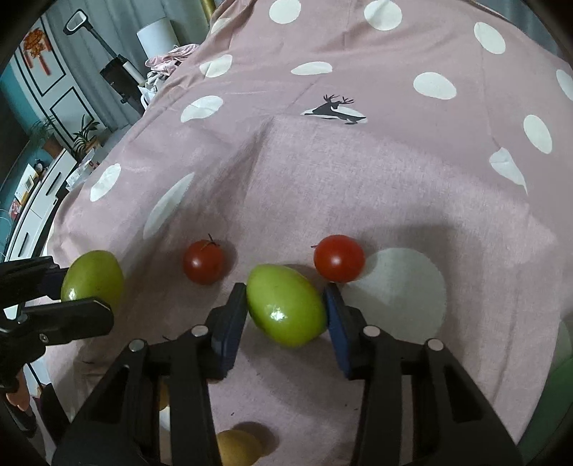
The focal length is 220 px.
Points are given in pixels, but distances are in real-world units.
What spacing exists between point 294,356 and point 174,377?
7.6 cm

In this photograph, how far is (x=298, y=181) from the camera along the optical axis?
158 millimetres

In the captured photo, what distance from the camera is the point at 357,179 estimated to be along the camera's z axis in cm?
14.5

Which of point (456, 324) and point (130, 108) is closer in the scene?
point (456, 324)

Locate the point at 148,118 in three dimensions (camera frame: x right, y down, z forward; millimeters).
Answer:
(-257, -213, 302)

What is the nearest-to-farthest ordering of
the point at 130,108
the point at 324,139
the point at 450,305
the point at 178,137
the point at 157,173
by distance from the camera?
the point at 450,305
the point at 324,139
the point at 157,173
the point at 178,137
the point at 130,108

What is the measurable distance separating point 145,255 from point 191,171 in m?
0.089

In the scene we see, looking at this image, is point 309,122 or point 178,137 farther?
point 178,137

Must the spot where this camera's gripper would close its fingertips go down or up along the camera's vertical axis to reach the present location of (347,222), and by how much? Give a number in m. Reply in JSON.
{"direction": "up", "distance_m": 0.045}

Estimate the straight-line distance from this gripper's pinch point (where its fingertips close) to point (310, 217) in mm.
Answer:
54

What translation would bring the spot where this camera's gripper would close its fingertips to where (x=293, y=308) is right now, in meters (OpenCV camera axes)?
(0.001, -0.003, -0.035)

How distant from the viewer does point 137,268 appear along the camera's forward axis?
12.5 cm

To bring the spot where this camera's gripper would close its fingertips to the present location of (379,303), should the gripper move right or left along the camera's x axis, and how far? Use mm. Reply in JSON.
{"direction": "right", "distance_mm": 53}

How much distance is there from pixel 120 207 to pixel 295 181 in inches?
8.16

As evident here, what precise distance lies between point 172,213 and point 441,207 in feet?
0.606

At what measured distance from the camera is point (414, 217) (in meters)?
0.130

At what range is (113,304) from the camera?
0.251 ft

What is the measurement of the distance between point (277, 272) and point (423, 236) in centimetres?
9.7

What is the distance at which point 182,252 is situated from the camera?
0.141 metres

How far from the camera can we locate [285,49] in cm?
31.1

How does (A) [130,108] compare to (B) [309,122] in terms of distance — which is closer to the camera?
(B) [309,122]

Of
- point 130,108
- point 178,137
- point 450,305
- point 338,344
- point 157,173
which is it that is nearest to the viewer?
point 338,344

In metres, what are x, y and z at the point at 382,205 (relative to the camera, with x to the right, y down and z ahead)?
(0.064, -0.019, 0.138)

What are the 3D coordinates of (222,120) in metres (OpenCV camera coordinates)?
(-0.081, -0.140, 0.237)

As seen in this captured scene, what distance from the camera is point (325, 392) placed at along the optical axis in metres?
0.097

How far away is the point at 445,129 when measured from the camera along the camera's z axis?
0.173m

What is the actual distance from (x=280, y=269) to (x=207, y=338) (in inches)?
1.99
